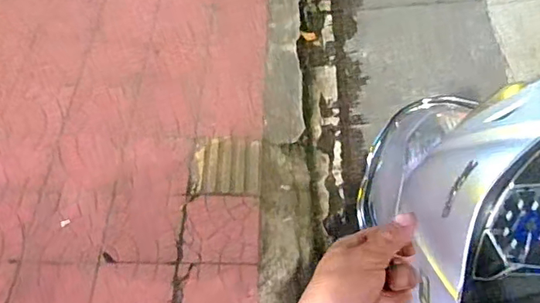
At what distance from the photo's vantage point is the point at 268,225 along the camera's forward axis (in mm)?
1651

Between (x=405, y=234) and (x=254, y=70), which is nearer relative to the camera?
(x=405, y=234)

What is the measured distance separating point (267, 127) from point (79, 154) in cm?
67.8

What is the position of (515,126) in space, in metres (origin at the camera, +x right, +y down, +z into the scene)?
(0.311, -0.032, 0.634)

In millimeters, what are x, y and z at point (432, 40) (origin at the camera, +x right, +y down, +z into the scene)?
(702, -481, 2167)

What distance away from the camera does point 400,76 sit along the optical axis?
206.6cm

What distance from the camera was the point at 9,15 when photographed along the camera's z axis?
2.148 meters

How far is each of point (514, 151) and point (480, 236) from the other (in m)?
0.112

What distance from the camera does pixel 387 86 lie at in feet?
6.703

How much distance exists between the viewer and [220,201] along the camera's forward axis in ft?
5.518

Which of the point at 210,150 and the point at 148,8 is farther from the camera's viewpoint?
the point at 148,8

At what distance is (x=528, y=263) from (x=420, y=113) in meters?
0.648

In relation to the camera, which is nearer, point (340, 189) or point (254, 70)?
point (340, 189)

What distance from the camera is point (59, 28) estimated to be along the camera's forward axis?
6.957ft

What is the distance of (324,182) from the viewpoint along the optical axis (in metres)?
1.803

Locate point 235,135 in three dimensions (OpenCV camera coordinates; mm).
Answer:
(-127, -58, 1846)

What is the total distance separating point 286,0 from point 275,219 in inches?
45.70

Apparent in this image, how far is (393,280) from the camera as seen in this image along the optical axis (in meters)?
0.448

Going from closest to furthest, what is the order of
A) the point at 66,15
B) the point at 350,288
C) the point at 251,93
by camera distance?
the point at 350,288 → the point at 251,93 → the point at 66,15

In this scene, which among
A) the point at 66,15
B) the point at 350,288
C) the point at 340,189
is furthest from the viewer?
the point at 66,15

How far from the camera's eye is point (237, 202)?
5.540ft

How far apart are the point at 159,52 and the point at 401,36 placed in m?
1.043

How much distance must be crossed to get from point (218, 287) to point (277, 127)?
2.178ft
